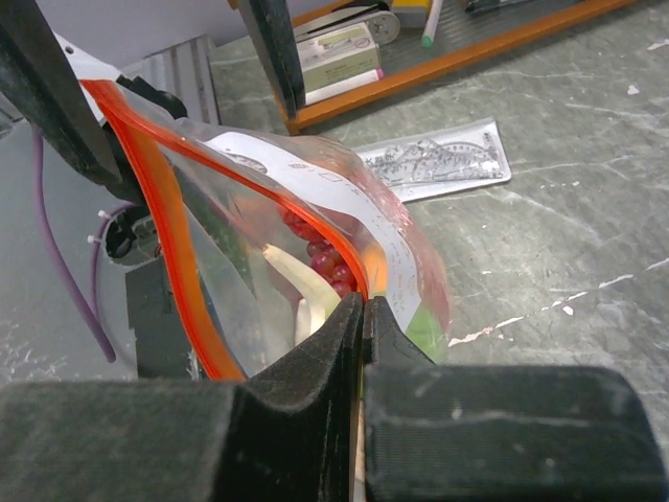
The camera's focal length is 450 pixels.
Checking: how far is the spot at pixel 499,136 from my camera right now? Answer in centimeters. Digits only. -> 45.5
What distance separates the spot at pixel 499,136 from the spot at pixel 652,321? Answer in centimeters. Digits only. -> 22.8
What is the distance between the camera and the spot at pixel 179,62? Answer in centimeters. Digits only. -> 64.7
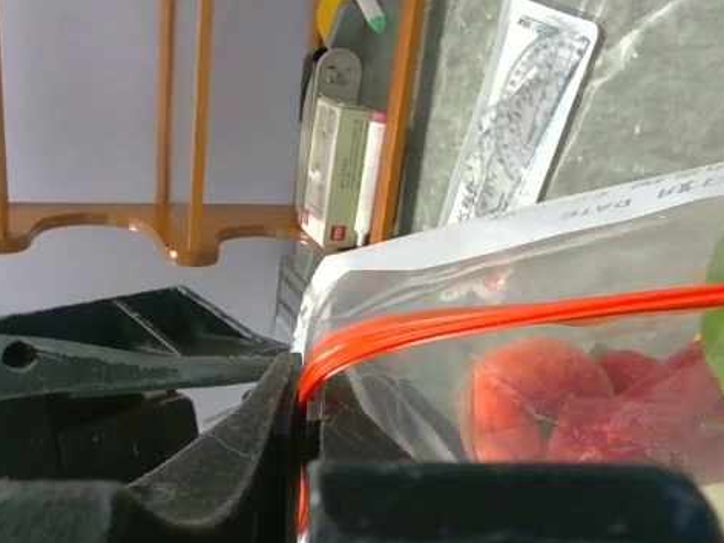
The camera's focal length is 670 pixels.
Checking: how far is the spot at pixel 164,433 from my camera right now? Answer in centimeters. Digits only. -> 23.6
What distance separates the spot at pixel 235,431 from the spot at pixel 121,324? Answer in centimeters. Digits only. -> 14.1
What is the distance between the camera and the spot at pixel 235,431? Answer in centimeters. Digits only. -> 9.6
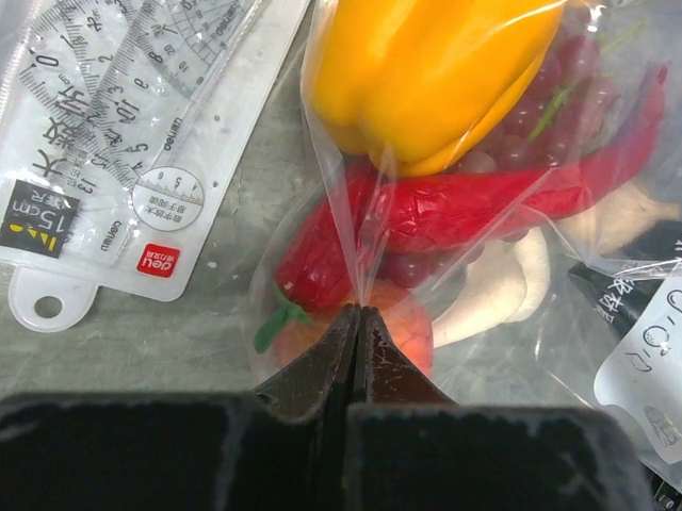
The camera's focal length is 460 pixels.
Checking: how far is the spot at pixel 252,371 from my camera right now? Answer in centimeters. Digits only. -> 21.9
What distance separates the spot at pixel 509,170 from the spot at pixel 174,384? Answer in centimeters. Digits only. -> 17.0
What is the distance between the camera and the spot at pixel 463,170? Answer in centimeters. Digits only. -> 17.0
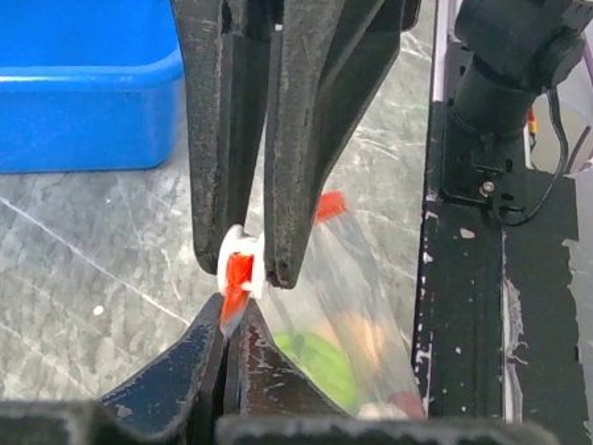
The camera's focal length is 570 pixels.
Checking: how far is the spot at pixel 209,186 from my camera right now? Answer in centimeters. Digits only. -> 11.3
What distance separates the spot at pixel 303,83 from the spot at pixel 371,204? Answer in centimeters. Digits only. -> 37.1
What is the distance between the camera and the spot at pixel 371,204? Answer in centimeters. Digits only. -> 47.2
